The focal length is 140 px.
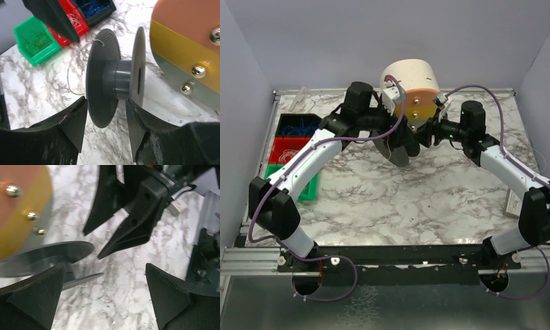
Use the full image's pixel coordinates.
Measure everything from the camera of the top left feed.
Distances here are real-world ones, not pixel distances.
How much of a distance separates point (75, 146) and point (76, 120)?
0.067 feet

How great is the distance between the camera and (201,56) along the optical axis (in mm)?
193

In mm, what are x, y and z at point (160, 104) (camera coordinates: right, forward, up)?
(122, 333, -53)

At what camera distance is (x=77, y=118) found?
0.116 m

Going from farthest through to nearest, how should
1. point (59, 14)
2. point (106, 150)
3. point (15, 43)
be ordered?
point (15, 43), point (106, 150), point (59, 14)

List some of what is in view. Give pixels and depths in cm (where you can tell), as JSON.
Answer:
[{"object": "thin pale cable", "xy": [68, 81]}, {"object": "dark grey spool", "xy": [106, 80], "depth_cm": 23.2}]

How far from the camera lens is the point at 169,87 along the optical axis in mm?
345

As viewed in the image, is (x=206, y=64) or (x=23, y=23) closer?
(x=206, y=64)

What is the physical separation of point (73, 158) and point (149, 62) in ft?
1.117

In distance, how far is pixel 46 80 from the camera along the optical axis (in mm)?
467

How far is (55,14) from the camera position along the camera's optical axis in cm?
11.7

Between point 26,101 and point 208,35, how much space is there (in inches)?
20.15

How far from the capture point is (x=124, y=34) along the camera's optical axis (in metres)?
0.459

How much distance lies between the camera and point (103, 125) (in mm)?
254

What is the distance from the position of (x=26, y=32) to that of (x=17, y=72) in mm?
164

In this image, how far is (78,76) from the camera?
17.18 inches

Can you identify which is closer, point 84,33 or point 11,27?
point 84,33

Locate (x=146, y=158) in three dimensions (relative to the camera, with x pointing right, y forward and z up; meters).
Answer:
(0.019, 0.070, -0.039)
